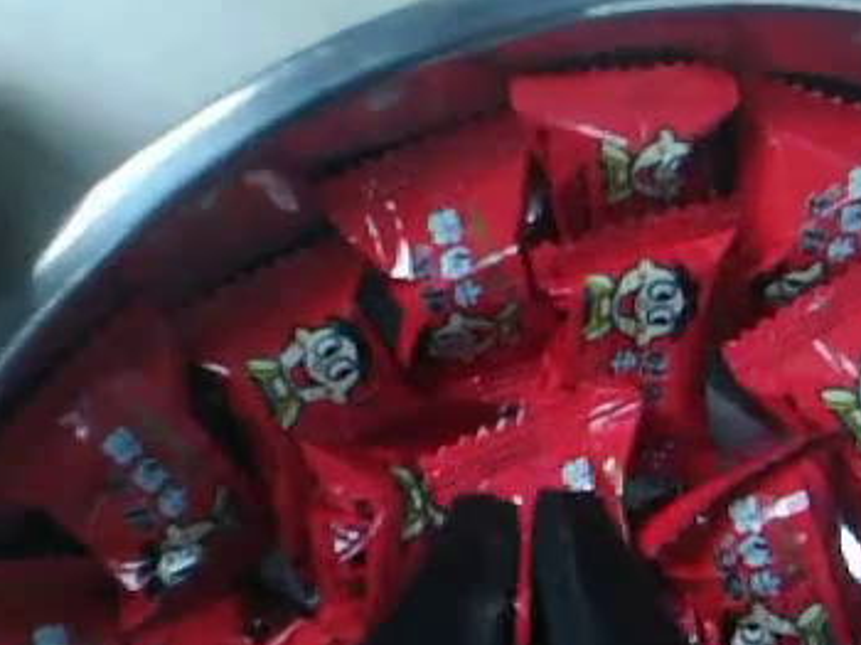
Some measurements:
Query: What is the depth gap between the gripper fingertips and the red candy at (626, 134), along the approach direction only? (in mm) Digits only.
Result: 51
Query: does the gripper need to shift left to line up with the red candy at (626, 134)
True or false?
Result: False.
